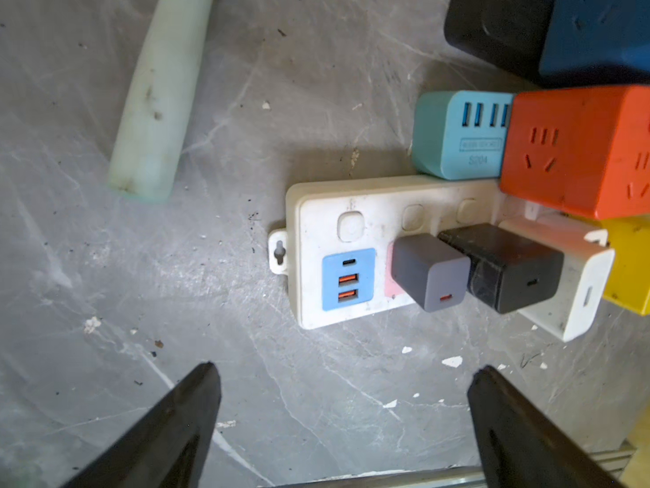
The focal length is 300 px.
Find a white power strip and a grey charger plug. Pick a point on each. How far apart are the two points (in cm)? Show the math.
White power strip: pixel (326, 213), depth: about 15.4 cm
Grey charger plug: pixel (424, 273), depth: about 15.0 cm
Difference across the image: about 5.7 cm
Depth difference = 15.4 - 15.0 = 0.4 cm
Straight-line distance = sqrt(difference across the image^2 + depth difference^2) = sqrt(5.7^2 + 0.4^2) = 5.7 cm
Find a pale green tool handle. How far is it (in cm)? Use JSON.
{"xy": [160, 79], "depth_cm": 11.9}
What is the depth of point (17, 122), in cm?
12.0
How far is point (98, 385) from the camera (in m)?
0.165
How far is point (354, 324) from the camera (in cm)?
21.9
